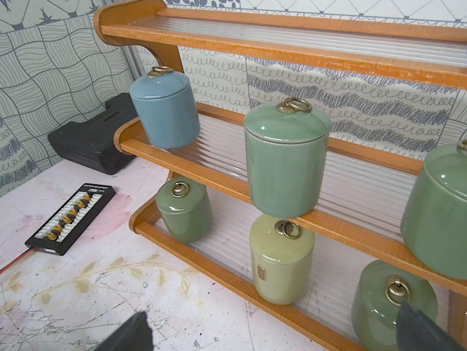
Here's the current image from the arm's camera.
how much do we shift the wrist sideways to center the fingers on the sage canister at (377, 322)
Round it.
right 10 centimeters
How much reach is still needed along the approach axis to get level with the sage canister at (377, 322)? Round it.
11 centimeters
